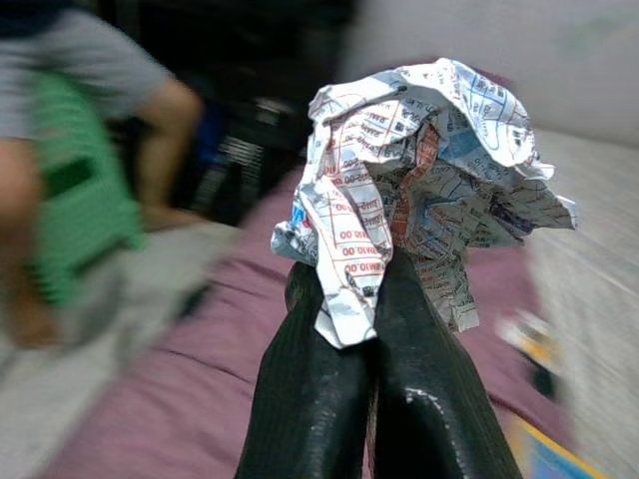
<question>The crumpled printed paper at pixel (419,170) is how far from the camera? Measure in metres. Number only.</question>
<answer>0.100</answer>
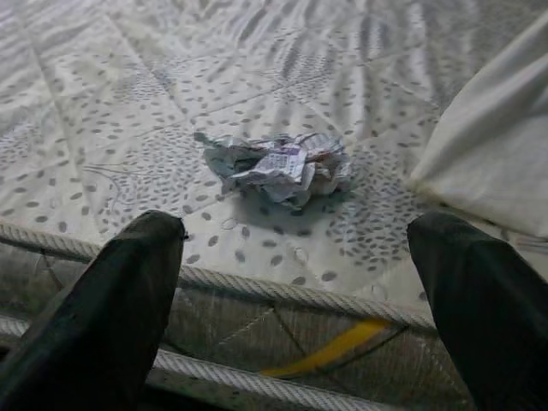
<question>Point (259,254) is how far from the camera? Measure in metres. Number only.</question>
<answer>0.213</answer>
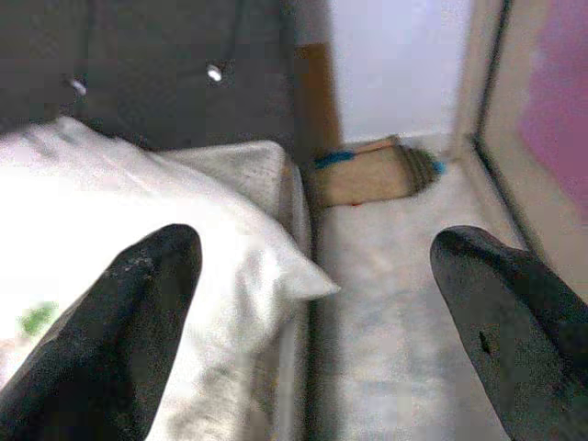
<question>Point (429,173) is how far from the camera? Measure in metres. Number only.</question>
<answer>1.186</answer>
